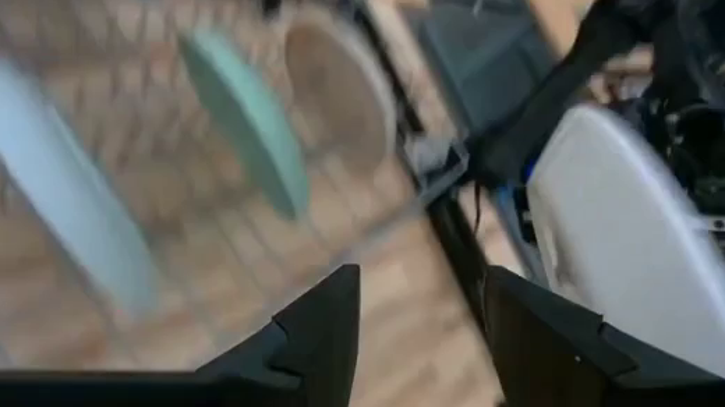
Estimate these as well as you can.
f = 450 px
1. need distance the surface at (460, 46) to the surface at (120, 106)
about 102.4 inches
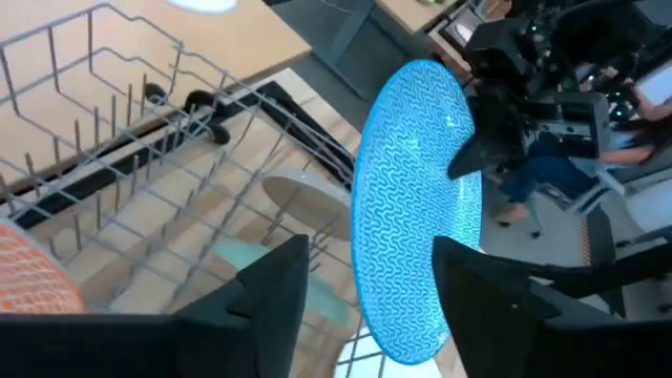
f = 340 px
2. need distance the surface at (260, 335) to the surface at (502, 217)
about 108.7 inches
